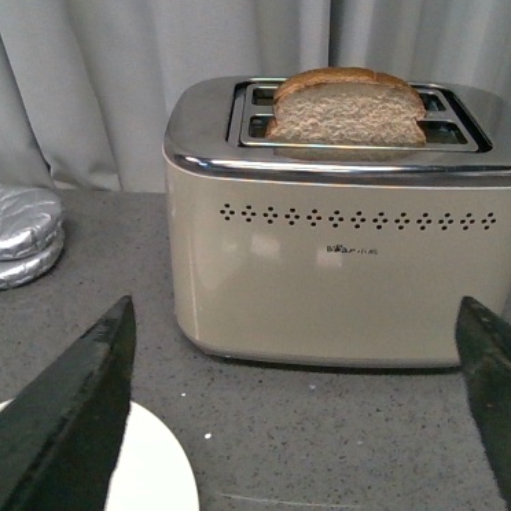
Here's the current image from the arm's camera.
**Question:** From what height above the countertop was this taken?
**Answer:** 13.2 in

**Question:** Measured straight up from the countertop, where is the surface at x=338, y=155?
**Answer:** 7.1 in

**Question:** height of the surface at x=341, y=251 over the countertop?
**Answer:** 4.7 in

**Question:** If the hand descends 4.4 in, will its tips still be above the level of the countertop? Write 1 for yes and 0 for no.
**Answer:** 1

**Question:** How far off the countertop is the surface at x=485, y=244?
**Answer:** 4.9 in

